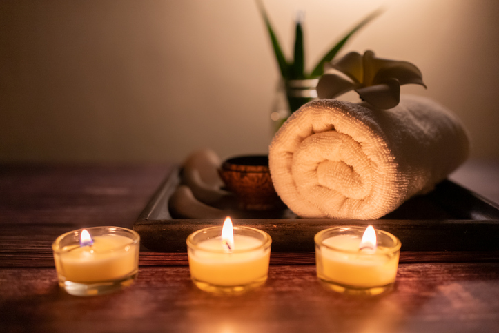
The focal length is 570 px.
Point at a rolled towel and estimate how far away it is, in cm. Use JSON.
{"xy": [363, 156], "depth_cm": 37.1}
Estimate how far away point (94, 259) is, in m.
0.325
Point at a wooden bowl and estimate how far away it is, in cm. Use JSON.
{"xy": [250, 182], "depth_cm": 44.4}
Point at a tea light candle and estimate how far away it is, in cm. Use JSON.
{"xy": [357, 259], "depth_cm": 32.6}
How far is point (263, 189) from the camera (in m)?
0.447
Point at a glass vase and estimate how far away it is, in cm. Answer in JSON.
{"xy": [291, 99], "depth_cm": 57.1}
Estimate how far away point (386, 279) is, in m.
0.328
